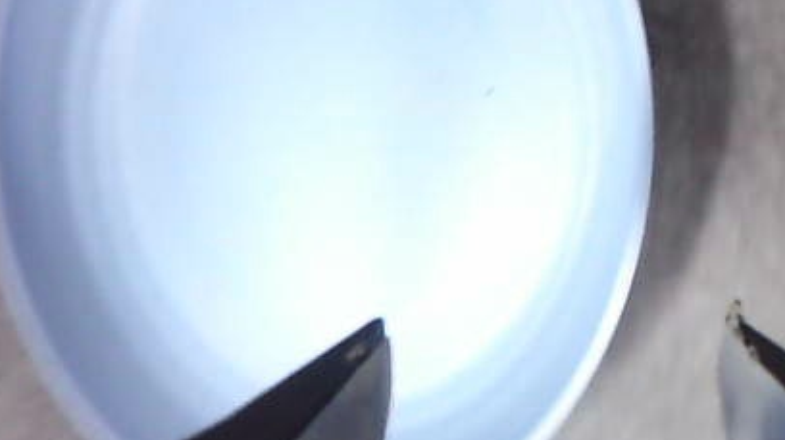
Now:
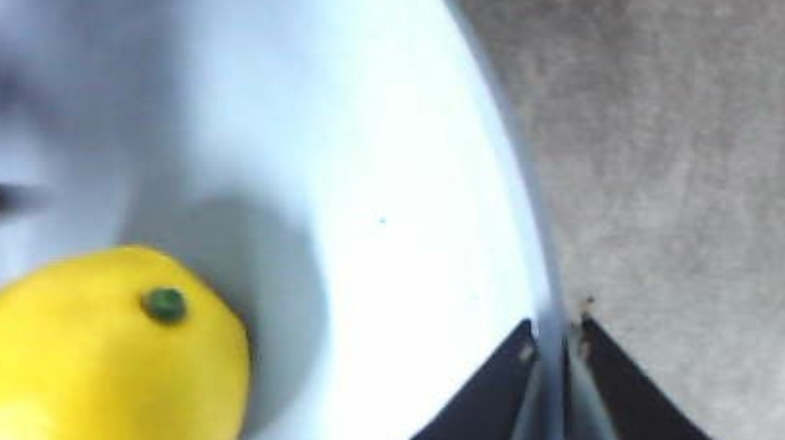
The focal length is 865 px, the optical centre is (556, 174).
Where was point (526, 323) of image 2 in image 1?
on the gripper
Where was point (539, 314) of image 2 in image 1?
moved
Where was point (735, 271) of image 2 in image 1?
hidden
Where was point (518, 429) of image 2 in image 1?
on the gripper
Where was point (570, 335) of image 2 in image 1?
on the gripper
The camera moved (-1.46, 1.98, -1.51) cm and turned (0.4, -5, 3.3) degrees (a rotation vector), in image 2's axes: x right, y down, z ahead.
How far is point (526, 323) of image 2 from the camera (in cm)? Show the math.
Same point in image 1: it moves with the camera, so can't triangulate
Estimated depth ~ 12.7 cm
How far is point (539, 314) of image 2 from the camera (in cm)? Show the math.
Same point in image 1: it moved, so can't triangulate
Estimated depth ~ 11.9 cm
